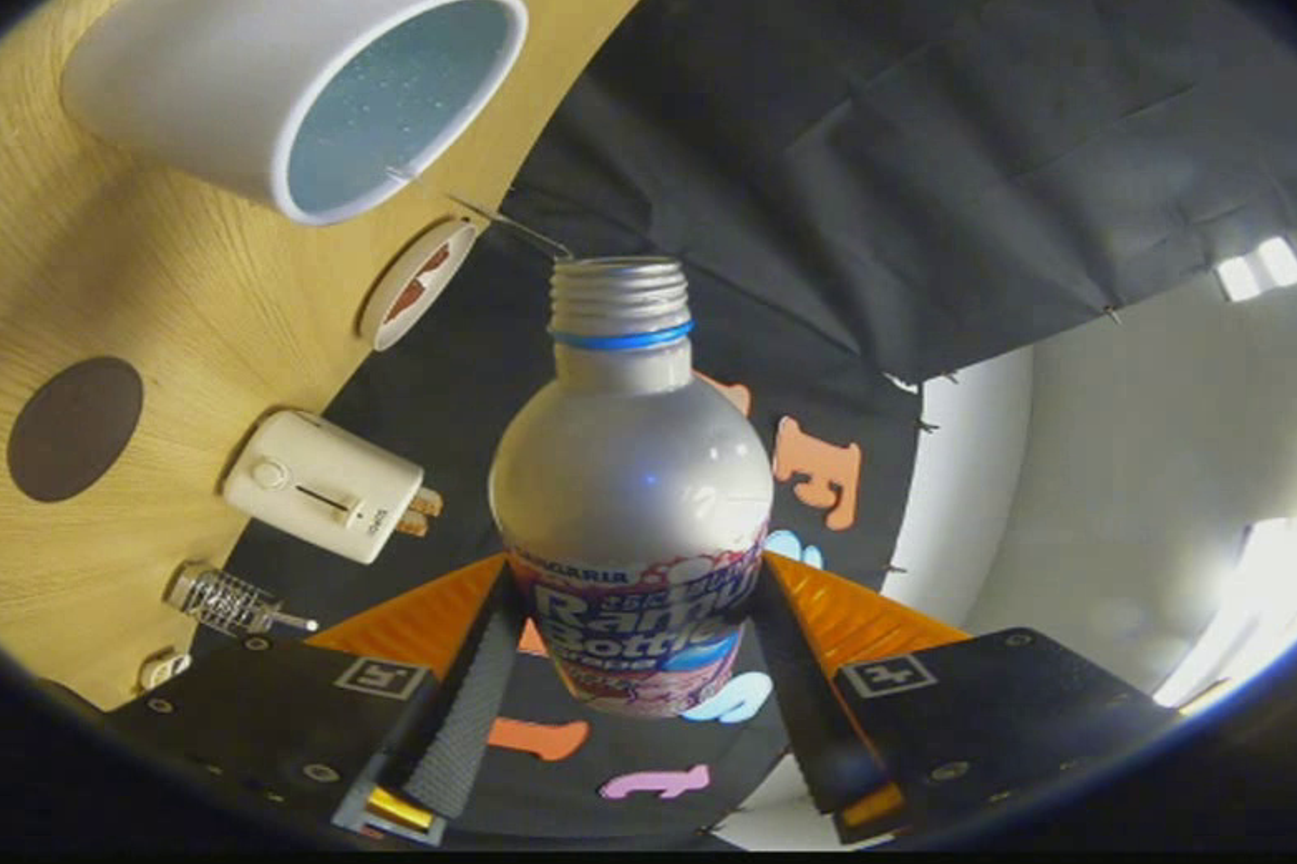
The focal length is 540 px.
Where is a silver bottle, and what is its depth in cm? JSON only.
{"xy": [627, 466], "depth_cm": 10.3}
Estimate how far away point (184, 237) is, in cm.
17.6
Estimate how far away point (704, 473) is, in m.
0.11
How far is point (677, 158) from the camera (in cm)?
85.8
